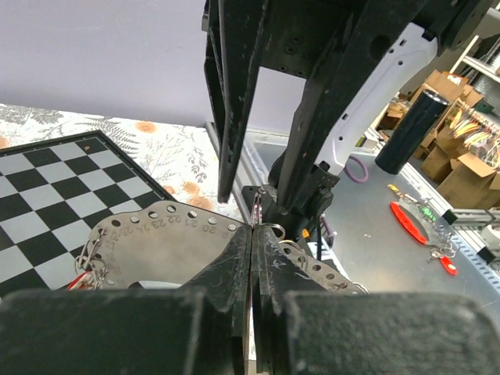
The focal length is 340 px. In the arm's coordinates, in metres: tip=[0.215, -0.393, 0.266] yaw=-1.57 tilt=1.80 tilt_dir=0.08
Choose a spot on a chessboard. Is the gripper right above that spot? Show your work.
Chessboard: at (21, 199)
Spot straight below the gripper: below the picture
Error right in the picture ≈ -0.221 m
Error up in the picture ≈ 0.201 m
Picture right, in the arm's axes = (cos(yaw), sin(yaw)) = (cos(-1.57), sin(-1.57)) = (0.001, -1.000)
Picture up, in the arm's axes = (-sin(yaw), cos(yaw)) = (1.000, 0.001)
Move = error right × picture right + error up × picture up = -0.221 × (0.001, -1.000) + 0.201 × (1.000, 0.001) = (0.201, 0.221) m
Target = tip + move = (0.215, -0.393) + (0.201, 0.221) = (0.416, -0.172) m
Length of the move = √(0.201² + 0.221²) = 0.299 m
Lined up (within 0.02 m)? 0.299 ≥ 0.02, so no
